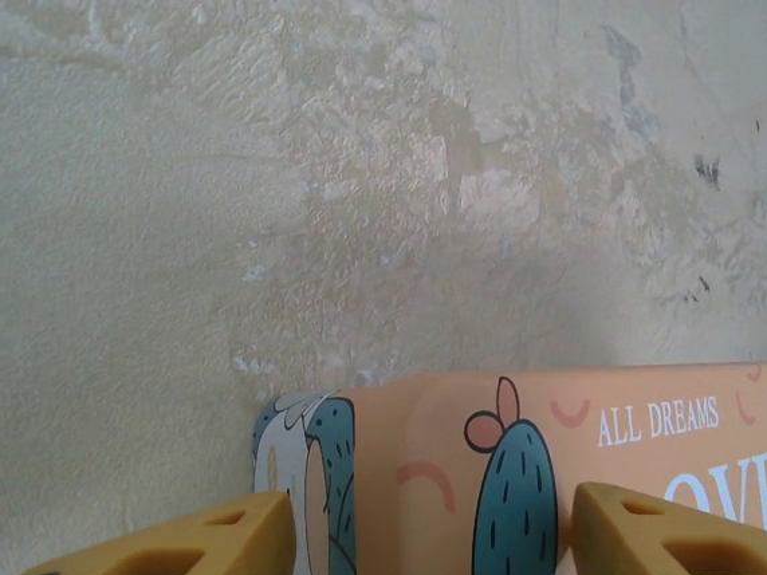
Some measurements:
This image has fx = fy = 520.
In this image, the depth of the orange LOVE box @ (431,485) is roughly 0.078 metres.
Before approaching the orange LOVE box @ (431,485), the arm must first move 0.000 metres to the right and 0.015 metres up.
